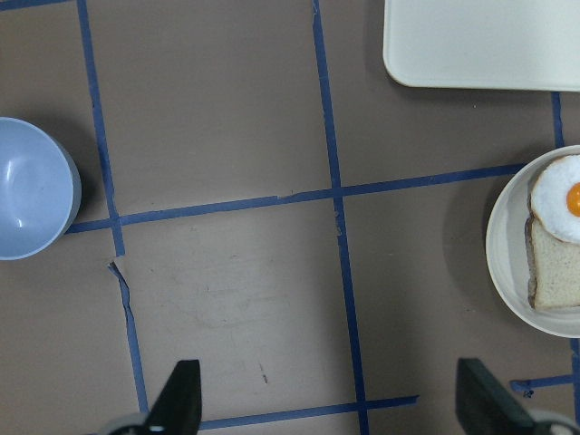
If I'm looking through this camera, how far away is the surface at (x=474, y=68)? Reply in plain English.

From the viewpoint of this photo, the surface at (x=474, y=68) is 43.6 centimetres away.

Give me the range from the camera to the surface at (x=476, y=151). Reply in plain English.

In camera coordinates, the surface at (x=476, y=151) has a depth of 44.5 centimetres.

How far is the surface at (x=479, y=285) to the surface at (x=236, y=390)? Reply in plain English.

The direct distance between the surface at (x=479, y=285) and the surface at (x=236, y=390) works out to 28.9 centimetres.

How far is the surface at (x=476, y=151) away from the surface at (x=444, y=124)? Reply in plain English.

The distance of the surface at (x=476, y=151) from the surface at (x=444, y=124) is about 4.5 centimetres.

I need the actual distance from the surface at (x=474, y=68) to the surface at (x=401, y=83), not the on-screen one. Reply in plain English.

The surface at (x=474, y=68) and the surface at (x=401, y=83) sit about 8.0 centimetres from each other.

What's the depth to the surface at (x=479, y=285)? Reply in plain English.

In camera coordinates, the surface at (x=479, y=285) has a depth of 45.5 centimetres.

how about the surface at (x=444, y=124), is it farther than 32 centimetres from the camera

Yes

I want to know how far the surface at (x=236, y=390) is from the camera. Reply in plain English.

The photo places the surface at (x=236, y=390) at a depth of 46.4 centimetres.

